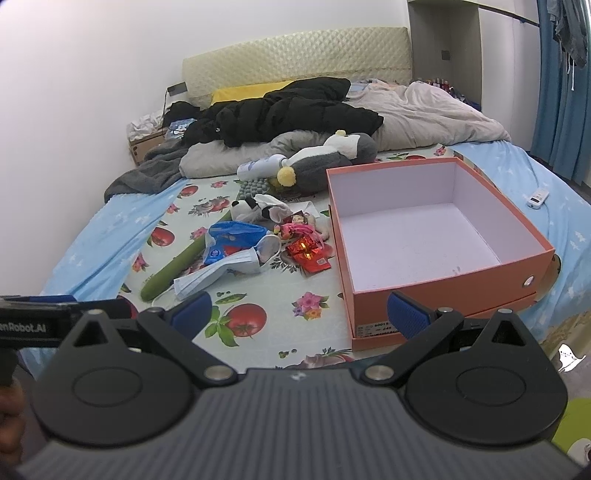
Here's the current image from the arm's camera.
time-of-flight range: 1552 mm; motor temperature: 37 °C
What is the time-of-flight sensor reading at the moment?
The time-of-flight sensor reads 1552 mm.

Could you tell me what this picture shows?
A black gripper with blue-padded fingers faces a messy bed holding an empty orange-brown box, a penguin-like plush, rumpled bedding and a small pile of assorted items.

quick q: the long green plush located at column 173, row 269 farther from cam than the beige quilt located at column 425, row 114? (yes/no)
no

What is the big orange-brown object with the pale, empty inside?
It is an open, empty box.

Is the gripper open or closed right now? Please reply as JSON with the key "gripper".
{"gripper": "open"}

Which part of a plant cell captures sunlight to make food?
The chloroplast

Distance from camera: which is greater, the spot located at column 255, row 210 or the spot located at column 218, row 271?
spot located at column 255, row 210

